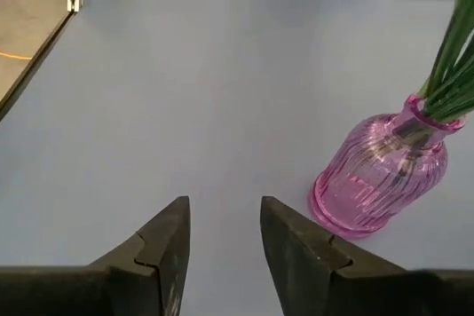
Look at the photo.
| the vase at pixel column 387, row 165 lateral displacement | right by 106 millimeters |
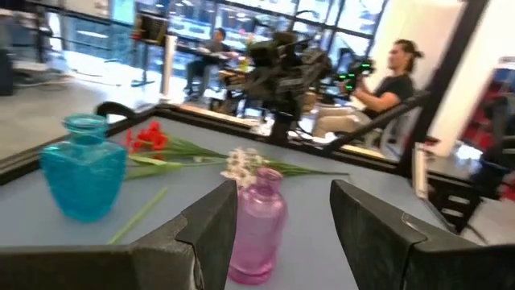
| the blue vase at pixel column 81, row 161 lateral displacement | left by 211 millimeters |
